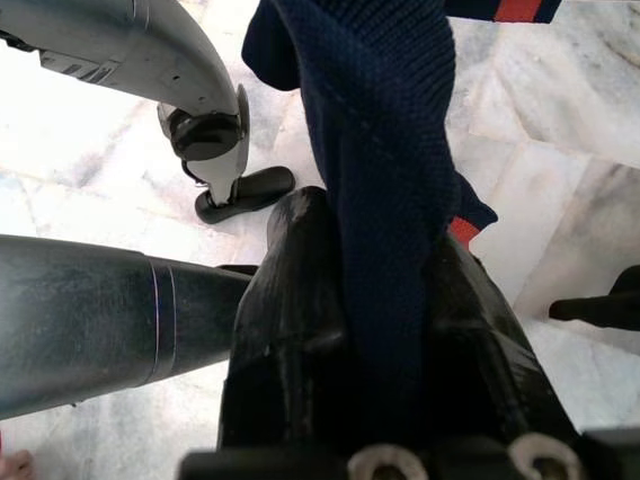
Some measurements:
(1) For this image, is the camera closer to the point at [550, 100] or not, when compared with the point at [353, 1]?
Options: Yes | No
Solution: No
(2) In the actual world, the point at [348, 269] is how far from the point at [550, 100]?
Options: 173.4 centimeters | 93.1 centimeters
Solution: 93.1 centimeters
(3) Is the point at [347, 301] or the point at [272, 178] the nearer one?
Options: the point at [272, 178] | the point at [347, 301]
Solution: the point at [347, 301]
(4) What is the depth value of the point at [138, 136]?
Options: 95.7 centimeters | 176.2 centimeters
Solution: 95.7 centimeters
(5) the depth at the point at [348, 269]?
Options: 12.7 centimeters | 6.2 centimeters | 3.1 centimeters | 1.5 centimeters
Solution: 6.2 centimeters
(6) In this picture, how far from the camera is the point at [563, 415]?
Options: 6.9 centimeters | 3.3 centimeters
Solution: 6.9 centimeters
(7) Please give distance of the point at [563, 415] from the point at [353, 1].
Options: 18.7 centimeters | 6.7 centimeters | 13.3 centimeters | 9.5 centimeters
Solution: 6.7 centimeters
